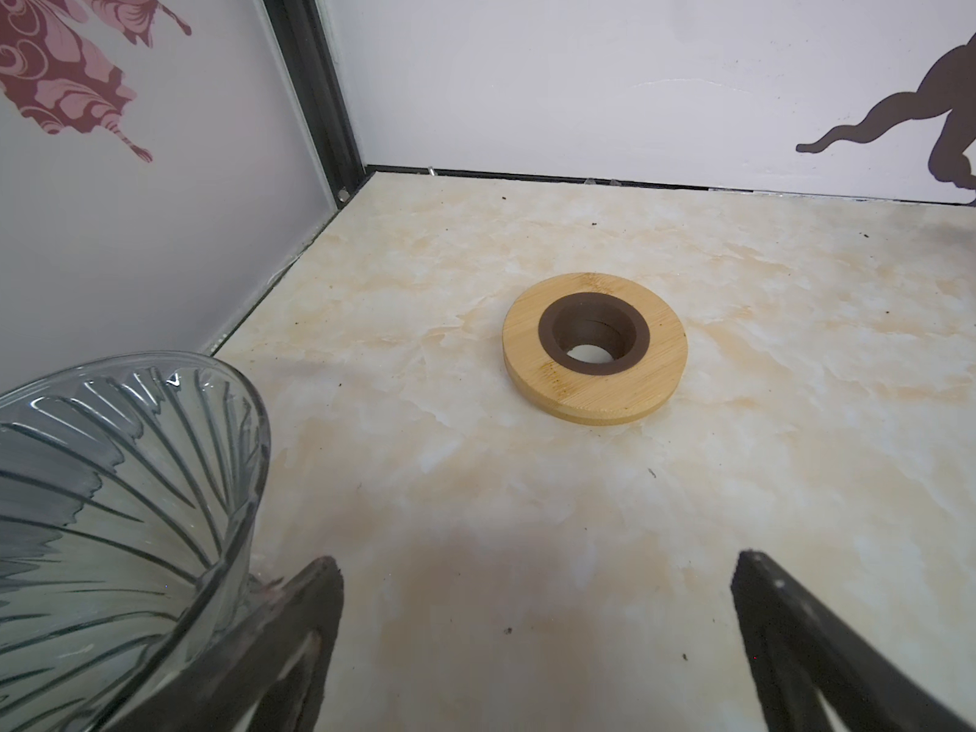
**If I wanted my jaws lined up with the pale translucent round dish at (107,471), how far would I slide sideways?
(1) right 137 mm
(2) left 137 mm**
(2)

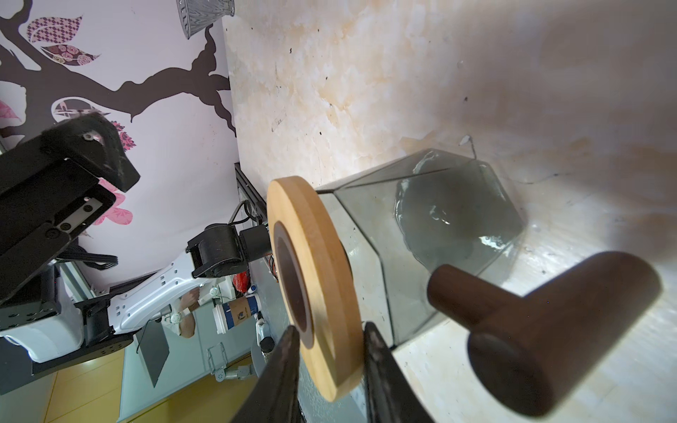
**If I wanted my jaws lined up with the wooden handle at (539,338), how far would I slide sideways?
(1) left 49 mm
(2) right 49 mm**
(2)

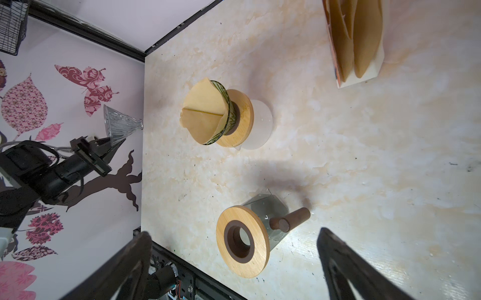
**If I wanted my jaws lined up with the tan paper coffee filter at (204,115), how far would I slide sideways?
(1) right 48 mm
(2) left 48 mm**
(2)

